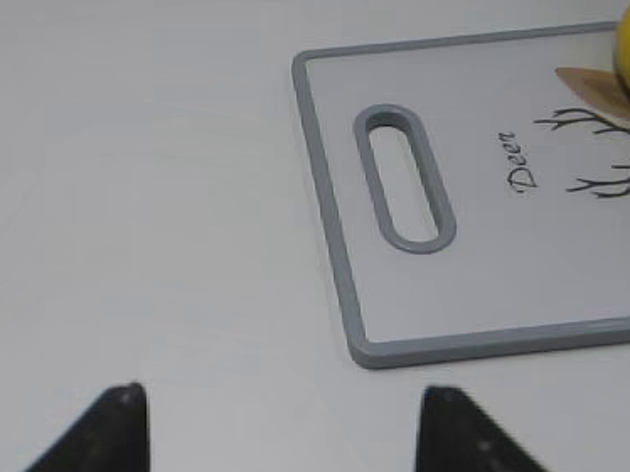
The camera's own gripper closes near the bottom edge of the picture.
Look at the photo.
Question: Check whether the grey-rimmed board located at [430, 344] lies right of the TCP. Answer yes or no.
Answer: yes

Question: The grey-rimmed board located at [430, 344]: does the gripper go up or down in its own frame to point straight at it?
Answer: To aim directly at the grey-rimmed board located at [430, 344], the end effector must shift, in its own frame, down.

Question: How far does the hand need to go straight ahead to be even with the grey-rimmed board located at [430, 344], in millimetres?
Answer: Along where the gripper points, the separation between its tips and the grey-rimmed board located at [430, 344] is 237 mm.

